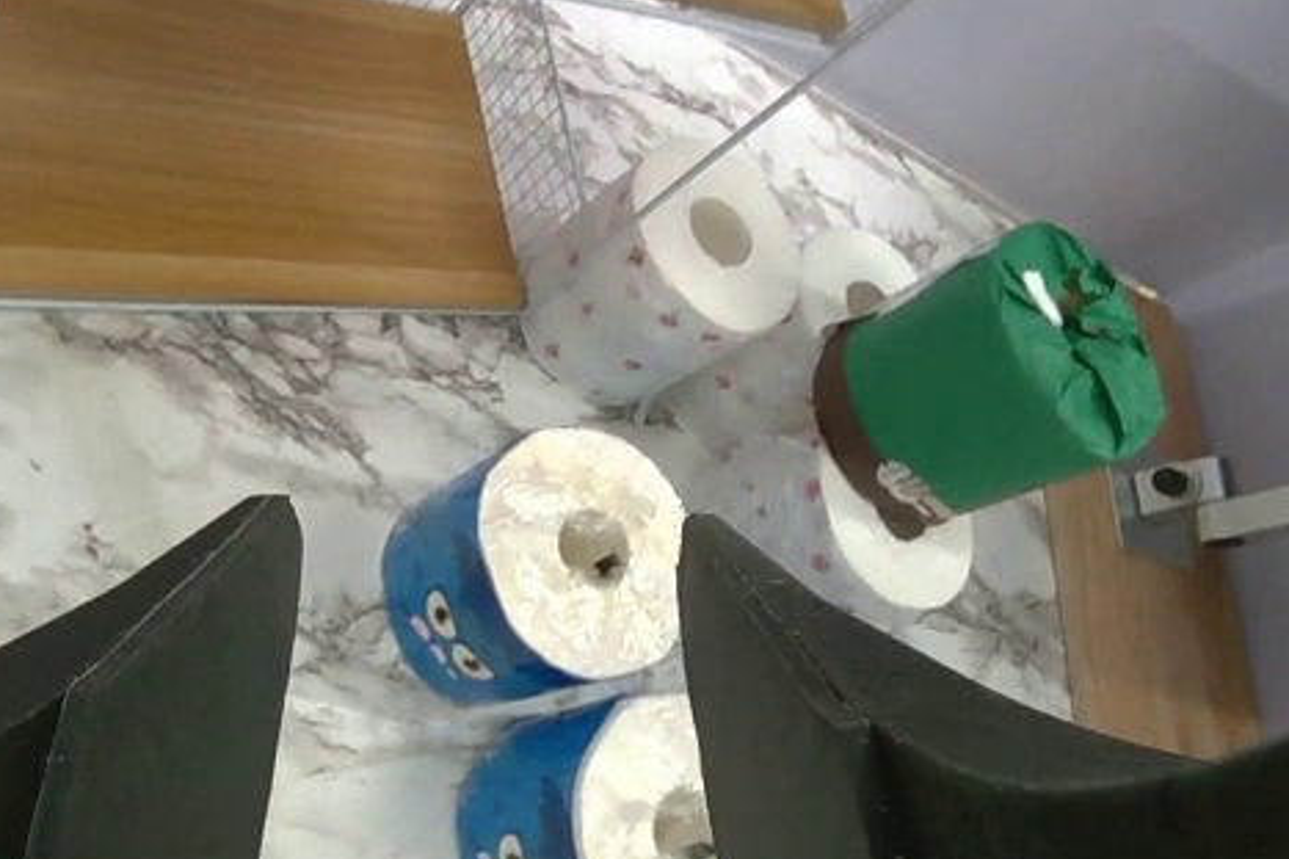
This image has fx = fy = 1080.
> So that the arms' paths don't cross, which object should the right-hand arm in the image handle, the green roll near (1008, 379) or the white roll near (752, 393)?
the green roll
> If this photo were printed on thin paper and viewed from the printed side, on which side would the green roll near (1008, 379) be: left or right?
right
